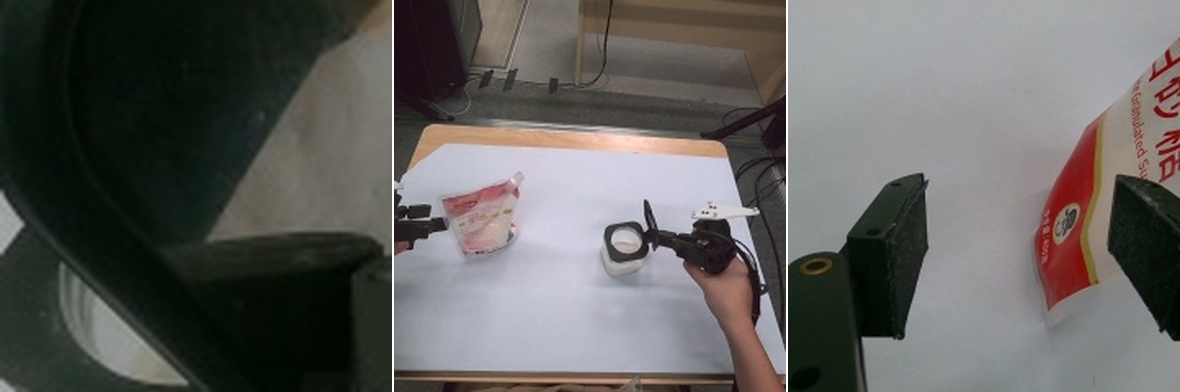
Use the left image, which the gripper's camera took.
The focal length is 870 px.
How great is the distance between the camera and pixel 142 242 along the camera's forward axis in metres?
0.089

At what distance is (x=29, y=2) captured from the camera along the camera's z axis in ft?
0.262

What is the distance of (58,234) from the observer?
0.278 feet

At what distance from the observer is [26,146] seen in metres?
0.081

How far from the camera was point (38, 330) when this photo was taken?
151 millimetres

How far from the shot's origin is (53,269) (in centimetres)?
15.9

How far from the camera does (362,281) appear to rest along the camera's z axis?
0.103 meters
